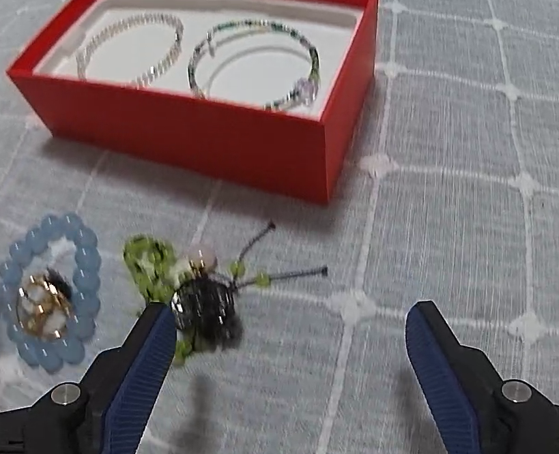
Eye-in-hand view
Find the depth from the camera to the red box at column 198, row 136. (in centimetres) 17.4 cm
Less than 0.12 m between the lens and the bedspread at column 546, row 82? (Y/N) N
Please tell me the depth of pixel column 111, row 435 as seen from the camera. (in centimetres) 7.1 cm
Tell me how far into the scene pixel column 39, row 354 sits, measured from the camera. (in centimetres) 16.7 cm
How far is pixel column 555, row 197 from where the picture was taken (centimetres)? 17.5 cm
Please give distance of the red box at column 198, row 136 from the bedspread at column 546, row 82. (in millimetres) 211 mm
